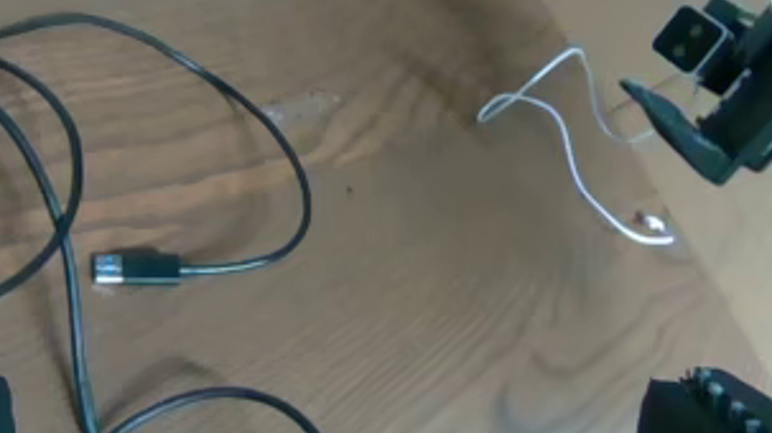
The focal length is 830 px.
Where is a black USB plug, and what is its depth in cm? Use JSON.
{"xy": [131, 266], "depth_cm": 38.8}
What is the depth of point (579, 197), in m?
0.78
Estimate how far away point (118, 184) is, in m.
0.41
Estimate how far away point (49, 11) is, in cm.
43.8
